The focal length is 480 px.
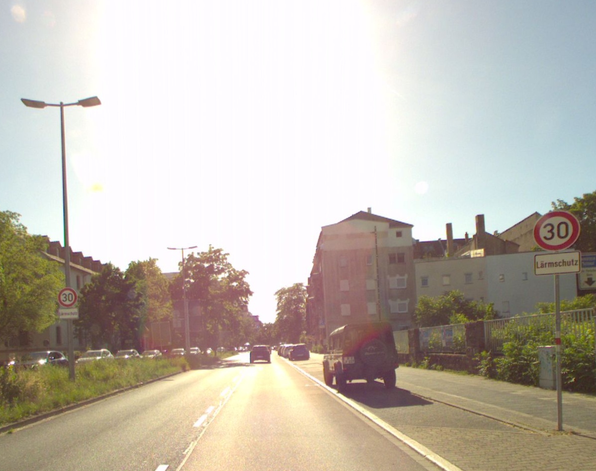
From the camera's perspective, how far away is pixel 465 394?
37.3 ft

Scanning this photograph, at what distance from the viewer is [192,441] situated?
6.95 m

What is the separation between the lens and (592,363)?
11.0 meters

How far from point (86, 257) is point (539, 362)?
248 ft

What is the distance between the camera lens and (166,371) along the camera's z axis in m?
23.6

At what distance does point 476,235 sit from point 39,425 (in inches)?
3034

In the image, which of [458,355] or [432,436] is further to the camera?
[458,355]

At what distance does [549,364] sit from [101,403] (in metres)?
11.7

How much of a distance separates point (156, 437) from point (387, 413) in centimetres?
490

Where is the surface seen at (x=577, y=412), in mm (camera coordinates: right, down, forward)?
(4802, 3024, 8324)

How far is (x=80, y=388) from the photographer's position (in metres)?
12.5

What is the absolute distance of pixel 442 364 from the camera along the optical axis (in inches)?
782

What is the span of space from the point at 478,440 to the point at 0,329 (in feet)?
148

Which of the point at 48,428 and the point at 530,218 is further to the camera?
the point at 48,428

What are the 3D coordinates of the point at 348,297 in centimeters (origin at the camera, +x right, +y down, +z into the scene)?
(735, 930, 7339)

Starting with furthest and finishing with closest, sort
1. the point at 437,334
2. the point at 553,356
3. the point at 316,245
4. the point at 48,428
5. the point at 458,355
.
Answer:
the point at 316,245
the point at 437,334
the point at 458,355
the point at 553,356
the point at 48,428

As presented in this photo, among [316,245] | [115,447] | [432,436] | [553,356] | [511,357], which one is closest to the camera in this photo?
[115,447]

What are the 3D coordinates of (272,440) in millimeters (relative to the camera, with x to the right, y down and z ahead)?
(-401, 3092, 6968)

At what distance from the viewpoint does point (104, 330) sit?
2016 inches

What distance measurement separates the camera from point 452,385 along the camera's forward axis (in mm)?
13564

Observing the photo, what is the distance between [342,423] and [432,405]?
2600mm

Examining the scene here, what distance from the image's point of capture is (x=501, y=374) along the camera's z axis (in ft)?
48.7
